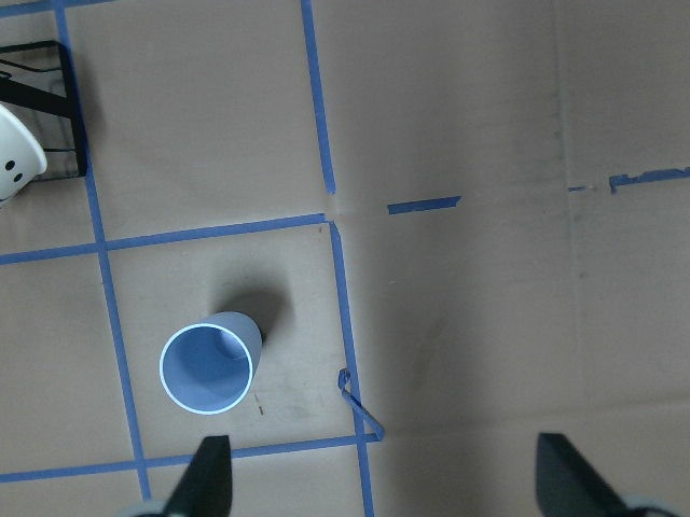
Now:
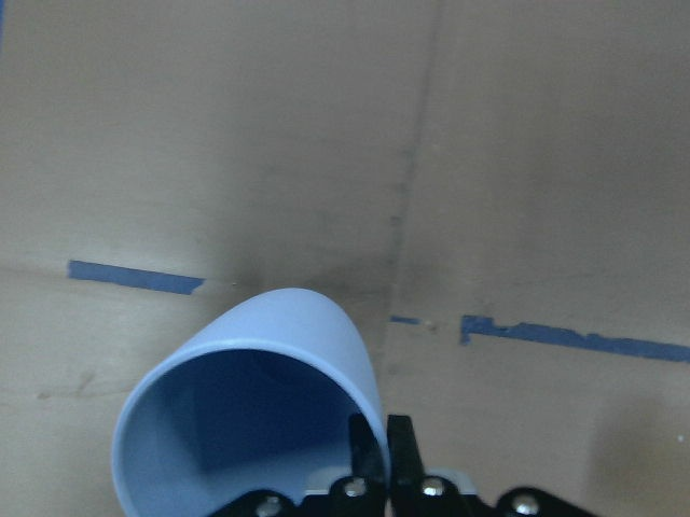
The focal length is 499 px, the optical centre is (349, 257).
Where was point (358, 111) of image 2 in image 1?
[522, 80]
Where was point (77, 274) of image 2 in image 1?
[393, 211]
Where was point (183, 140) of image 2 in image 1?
[432, 124]
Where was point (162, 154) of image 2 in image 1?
[422, 135]
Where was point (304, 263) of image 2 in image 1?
[513, 172]
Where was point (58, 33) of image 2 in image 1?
[354, 87]
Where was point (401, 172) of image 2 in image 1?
[554, 106]
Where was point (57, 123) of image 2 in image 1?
[364, 134]
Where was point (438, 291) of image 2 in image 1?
[591, 167]
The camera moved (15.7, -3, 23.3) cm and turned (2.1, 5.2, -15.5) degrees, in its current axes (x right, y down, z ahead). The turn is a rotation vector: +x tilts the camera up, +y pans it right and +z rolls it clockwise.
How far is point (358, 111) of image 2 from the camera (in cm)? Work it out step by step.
Same point in image 1: (522, 80)
Lens distortion: small
With the camera's turn undone = (522, 80) rotated by (-2.1, -5.2, 15.5) degrees = (508, 149)
Disparity in x = 508 - 358 = 150 px
Pixels from centre = 508 - 349 = 159 px
Depth = (focal length · move right - pixels from centre · move ahead) / disparity = (499 · 15.7 - 159 · 23.3) / 150 = (7834.3 - 3704.7) / 150 = 4129.6 / 150 = 27.5 cm
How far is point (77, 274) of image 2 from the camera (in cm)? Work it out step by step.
Same point in image 1: (393, 211)
Lens distortion: small
With the camera's turn undone = (393, 211) rotated by (-2.1, -5.2, 15.5) degrees = (356, 237)
Disparity in x = 356 - 77 = 279 px
Pixels from centre = 356 - 349 = 7 px
Depth = (focal length · move right - pixels from centre · move ahead) / disparity = (499 · 15.7 - 7 · 23.3) / 279 = (7834.3 - 163.1) / 279 = 7671.2 / 279 = 27.5 cm
